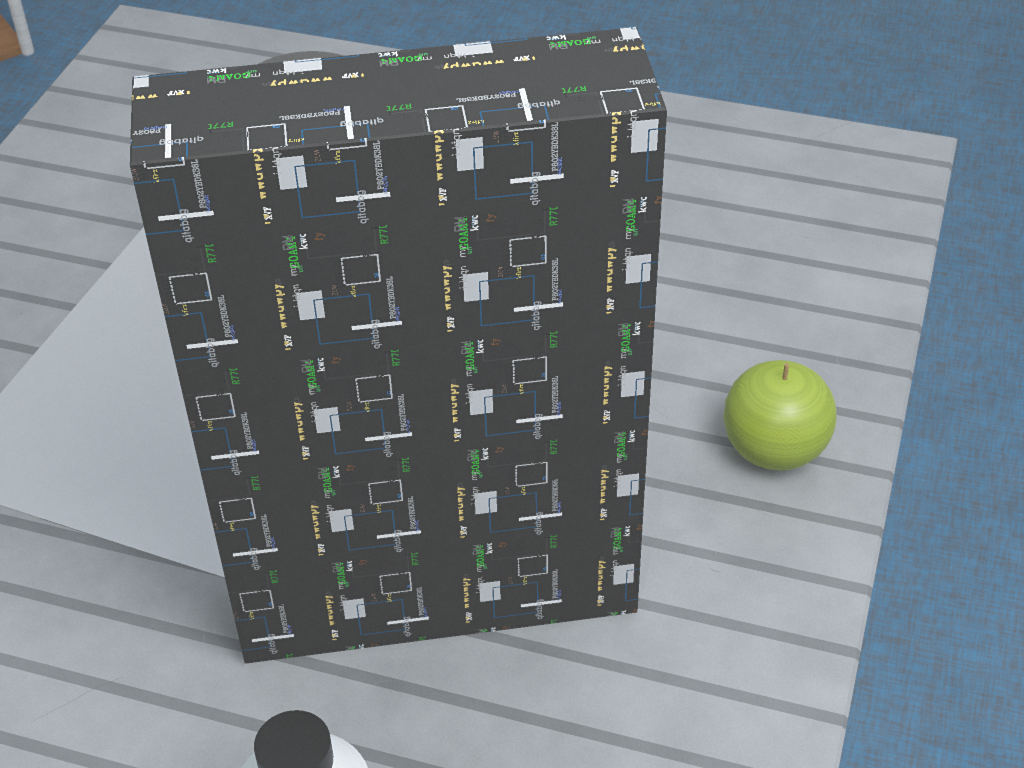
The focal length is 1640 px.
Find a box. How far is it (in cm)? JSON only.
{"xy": [413, 329], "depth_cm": 66.3}
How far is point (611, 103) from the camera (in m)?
0.606
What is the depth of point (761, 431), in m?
0.854
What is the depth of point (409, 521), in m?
0.746
